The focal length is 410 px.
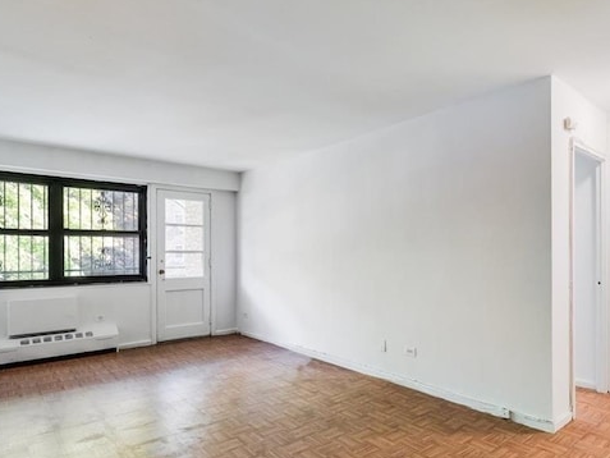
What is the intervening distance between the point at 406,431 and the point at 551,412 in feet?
3.33

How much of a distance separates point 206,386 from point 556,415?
9.63 feet

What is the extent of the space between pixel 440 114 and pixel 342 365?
275 cm

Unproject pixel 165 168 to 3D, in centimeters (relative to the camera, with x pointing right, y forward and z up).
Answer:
(-190, 579, 83)

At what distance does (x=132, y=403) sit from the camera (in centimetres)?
348

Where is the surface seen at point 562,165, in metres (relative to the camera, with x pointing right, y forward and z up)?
(1.87, 2.89, 0.46)

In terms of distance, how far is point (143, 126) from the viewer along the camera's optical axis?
414cm

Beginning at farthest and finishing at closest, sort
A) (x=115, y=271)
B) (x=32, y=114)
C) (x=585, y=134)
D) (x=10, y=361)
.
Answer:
(x=115, y=271) > (x=10, y=361) > (x=32, y=114) > (x=585, y=134)

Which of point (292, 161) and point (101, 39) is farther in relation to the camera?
point (292, 161)

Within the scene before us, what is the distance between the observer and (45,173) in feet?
16.7

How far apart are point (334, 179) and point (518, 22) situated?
2.68m

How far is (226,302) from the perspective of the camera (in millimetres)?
6423

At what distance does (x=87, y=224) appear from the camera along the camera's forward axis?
543 cm

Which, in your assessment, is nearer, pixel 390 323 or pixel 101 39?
pixel 101 39

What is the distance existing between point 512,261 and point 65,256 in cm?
504

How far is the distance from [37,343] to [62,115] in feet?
8.71

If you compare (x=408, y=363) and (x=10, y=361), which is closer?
(x=408, y=363)

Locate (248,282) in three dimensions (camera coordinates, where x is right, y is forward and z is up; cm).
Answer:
(-84, 620, -81)

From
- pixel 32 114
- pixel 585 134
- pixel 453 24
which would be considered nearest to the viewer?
pixel 453 24

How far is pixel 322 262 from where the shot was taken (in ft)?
15.7

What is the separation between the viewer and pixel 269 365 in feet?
14.9

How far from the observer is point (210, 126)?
4117 millimetres

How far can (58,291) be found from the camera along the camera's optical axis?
5.11 m
